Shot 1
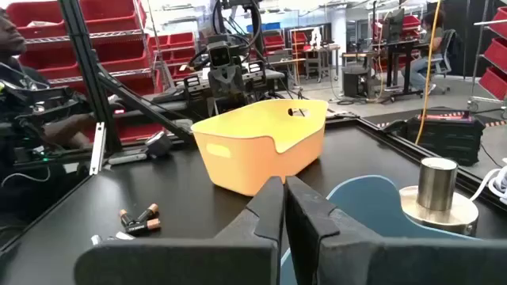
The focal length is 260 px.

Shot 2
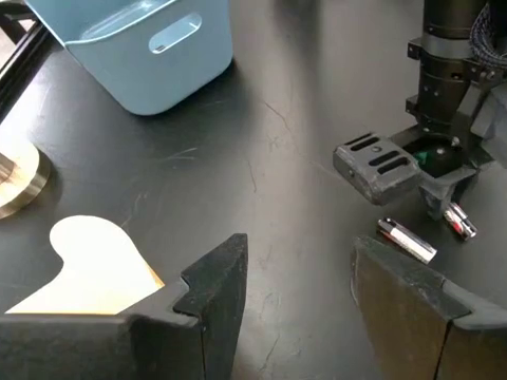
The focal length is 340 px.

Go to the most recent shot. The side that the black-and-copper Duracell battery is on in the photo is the right.
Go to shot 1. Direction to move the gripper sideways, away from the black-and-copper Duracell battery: right.
